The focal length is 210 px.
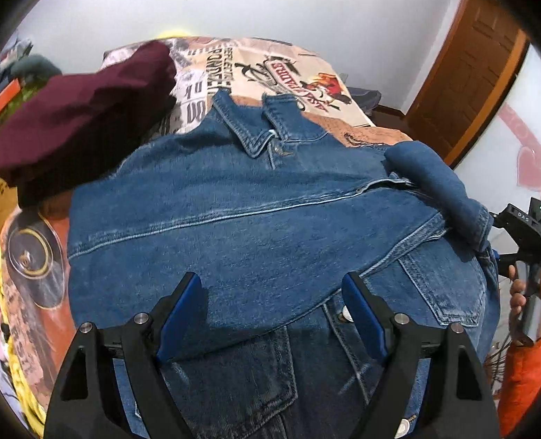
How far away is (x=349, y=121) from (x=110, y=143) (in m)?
0.490

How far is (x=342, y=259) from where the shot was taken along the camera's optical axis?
159 mm

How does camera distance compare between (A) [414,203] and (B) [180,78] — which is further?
(B) [180,78]

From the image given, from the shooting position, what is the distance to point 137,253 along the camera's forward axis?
15.1 cm

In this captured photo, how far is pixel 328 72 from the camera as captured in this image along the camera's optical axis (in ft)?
1.888

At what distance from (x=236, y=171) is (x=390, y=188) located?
0.587ft

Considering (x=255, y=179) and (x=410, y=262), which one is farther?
(x=255, y=179)

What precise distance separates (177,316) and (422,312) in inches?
6.54

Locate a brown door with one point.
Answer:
(473, 65)

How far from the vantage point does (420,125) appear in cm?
156.7

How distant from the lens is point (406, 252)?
16.0 cm

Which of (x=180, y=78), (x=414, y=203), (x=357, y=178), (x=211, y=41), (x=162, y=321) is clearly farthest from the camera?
(x=211, y=41)

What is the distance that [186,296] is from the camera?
0.295 feet

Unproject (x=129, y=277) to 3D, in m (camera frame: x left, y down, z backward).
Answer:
(0.112, 0.046, -0.139)

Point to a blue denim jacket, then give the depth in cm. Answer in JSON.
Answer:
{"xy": [254, 221], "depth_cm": 18.2}

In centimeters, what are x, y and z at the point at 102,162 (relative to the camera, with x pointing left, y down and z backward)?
(20.6, -6.9, -19.5)

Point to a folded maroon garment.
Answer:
[80, 113]

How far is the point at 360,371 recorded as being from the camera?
0.099 m

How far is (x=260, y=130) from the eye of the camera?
247mm

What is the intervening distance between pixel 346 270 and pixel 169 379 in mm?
150
